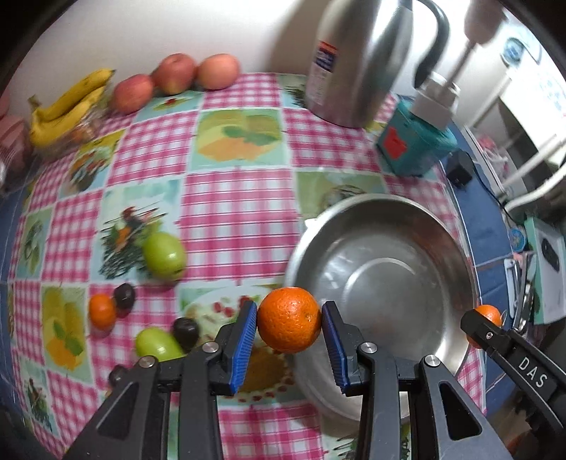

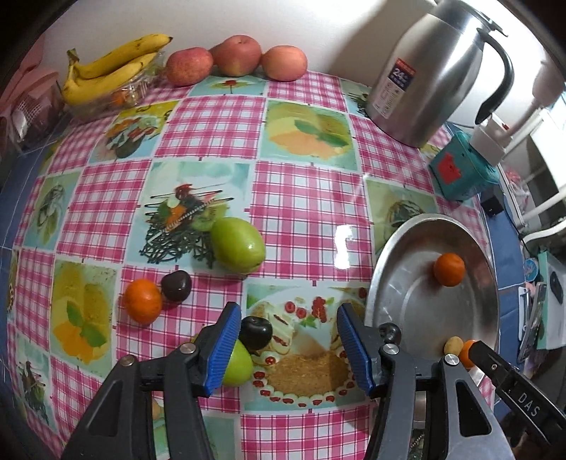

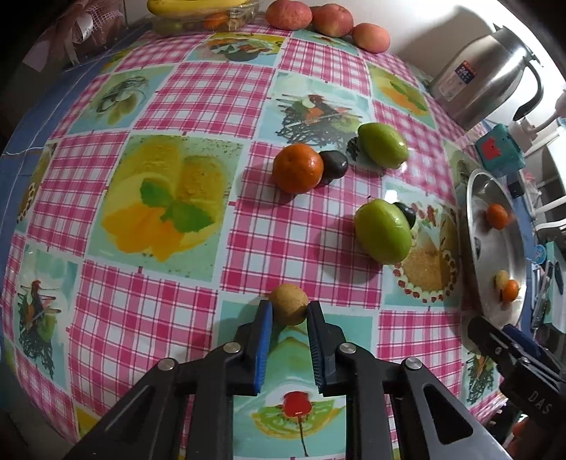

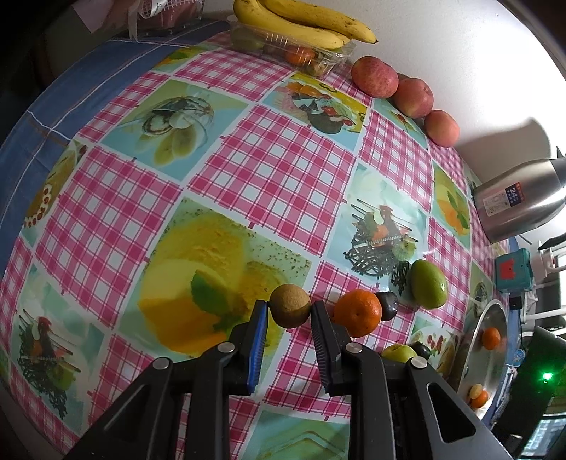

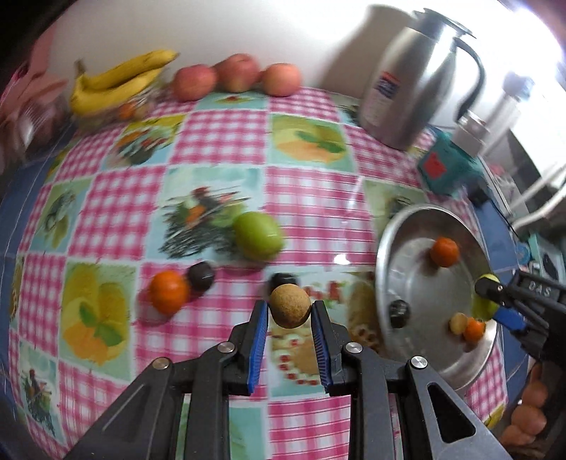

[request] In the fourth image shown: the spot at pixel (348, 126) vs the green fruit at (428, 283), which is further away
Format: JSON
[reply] {"result": "spot at pixel (348, 126)"}
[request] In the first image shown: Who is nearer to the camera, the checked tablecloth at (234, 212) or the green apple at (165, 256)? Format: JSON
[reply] {"result": "green apple"}
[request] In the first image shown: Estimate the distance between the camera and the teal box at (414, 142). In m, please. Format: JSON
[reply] {"result_m": 0.204}
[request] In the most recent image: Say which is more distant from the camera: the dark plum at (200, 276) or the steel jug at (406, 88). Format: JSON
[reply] {"result": "steel jug"}
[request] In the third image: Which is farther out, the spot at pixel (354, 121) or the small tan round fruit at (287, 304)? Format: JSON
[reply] {"result": "spot at pixel (354, 121)"}
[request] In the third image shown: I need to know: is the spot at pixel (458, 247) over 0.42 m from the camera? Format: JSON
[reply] {"result": false}
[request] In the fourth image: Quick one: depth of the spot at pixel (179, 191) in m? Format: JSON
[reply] {"result_m": 0.154}
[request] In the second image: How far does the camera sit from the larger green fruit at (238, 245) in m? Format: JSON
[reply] {"result_m": 0.157}
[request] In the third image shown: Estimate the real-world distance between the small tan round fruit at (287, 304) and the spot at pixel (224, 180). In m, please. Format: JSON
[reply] {"result_m": 0.103}
